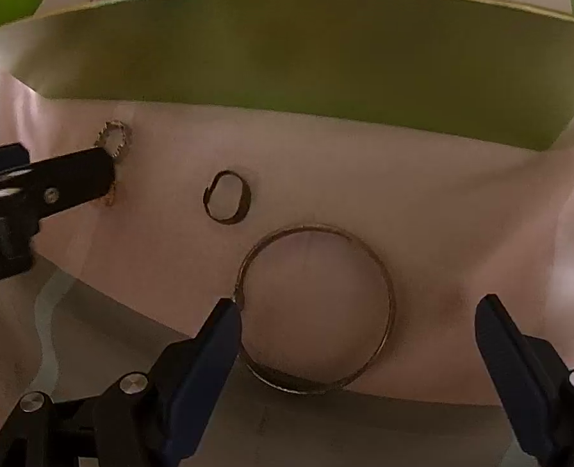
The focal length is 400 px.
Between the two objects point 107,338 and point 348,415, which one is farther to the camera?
point 107,338

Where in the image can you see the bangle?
(302, 381)

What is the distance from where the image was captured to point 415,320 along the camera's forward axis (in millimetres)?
128

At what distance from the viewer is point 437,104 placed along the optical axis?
11.6 centimetres

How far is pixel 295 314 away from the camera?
0.461ft

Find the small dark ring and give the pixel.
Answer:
(243, 203)

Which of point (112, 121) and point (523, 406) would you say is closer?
point (523, 406)

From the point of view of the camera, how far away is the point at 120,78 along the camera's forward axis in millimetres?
157

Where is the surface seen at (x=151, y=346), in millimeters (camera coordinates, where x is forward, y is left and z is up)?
(154, 58, -47)

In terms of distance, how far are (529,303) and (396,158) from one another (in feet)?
0.24

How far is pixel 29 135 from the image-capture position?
206mm

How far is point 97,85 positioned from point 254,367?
14.9 cm

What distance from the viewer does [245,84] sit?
0.456 feet

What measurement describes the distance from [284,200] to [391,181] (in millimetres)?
41

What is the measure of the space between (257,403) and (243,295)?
41 mm

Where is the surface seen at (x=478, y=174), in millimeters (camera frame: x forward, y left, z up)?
(130, -69, 21)

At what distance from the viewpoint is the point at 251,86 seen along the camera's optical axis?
140 mm

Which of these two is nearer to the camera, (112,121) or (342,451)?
(342,451)

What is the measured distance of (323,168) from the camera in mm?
147
